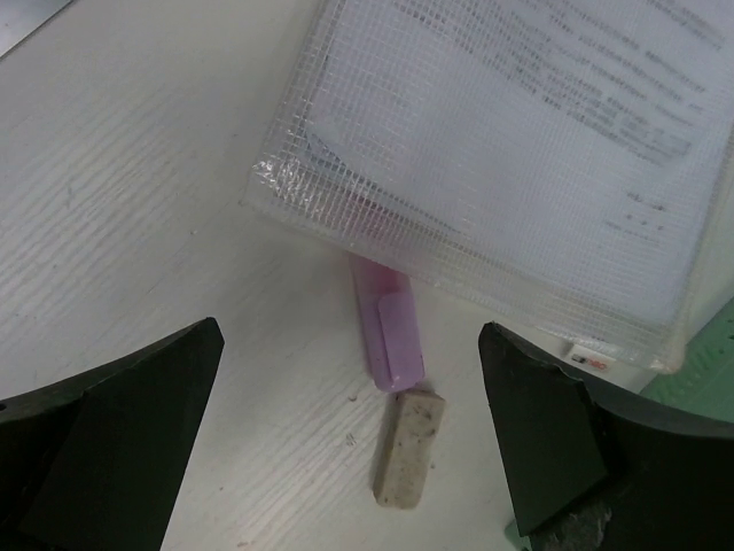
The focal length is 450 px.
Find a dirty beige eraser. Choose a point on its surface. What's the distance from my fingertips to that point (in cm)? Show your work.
Where the fingertips would meet: pixel (348, 332), depth ≈ 14.9 cm
Dirty beige eraser: pixel (407, 448), depth ≈ 20.3 cm
Ahead = object depth - fingertip depth = 20.3 - 14.9 = 5.4 cm
Right of the fingertips ≈ 2.5 cm
Down from the fingertips ≈ 5.9 cm
Straight-line distance = √(ahead² + right² + down²) = √(5.4² + 2.5² + 5.9²) = 8.4 cm
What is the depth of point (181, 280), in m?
0.18
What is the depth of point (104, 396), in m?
0.09
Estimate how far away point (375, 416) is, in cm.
21.0
